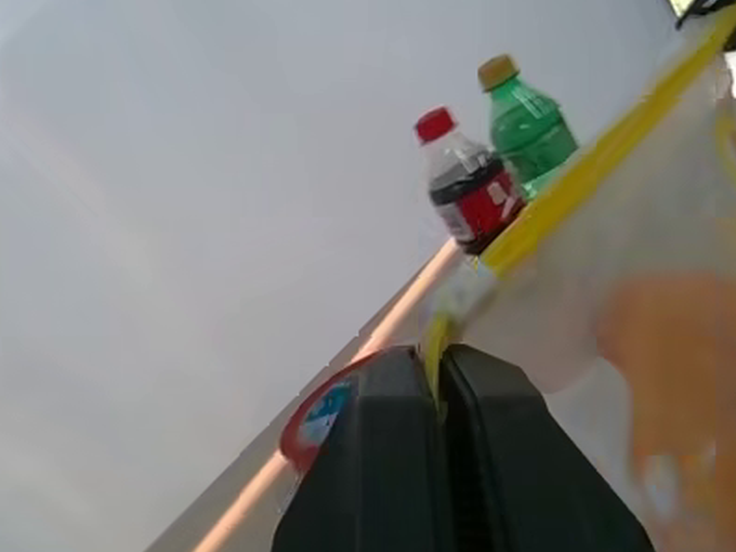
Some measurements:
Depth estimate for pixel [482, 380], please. roughly 8.3 centimeters
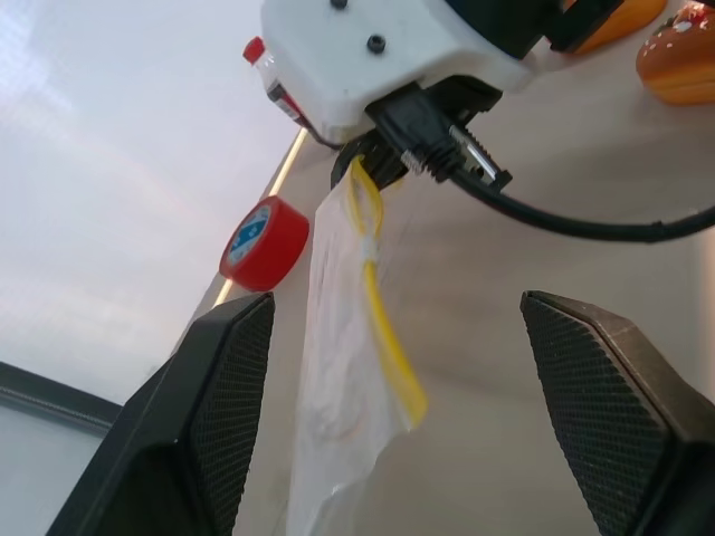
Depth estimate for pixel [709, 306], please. roughly 15.6 centimeters
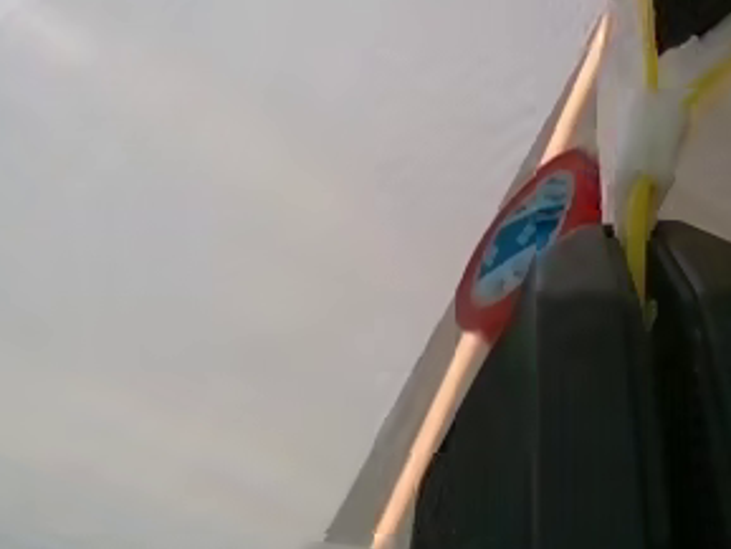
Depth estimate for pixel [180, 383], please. roughly 78.9 centimeters
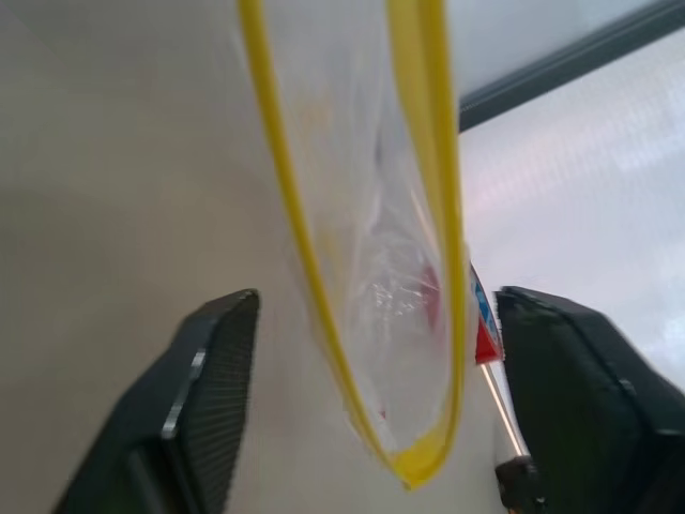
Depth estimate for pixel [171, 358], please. roughly 7.0 centimeters
